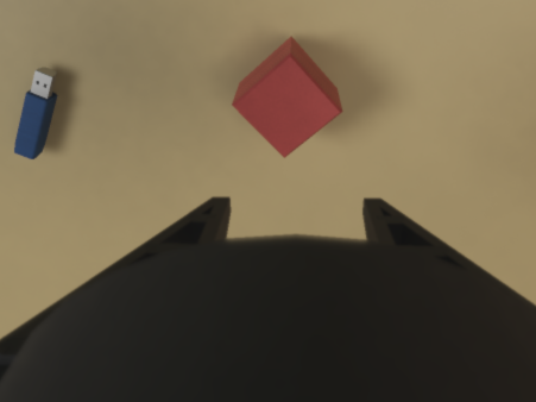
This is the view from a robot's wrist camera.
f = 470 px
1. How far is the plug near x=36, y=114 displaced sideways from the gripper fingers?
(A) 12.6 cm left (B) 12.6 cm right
A
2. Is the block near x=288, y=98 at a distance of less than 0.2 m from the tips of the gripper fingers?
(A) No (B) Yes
B
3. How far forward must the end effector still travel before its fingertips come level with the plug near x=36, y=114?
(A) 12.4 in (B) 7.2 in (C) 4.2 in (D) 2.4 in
C
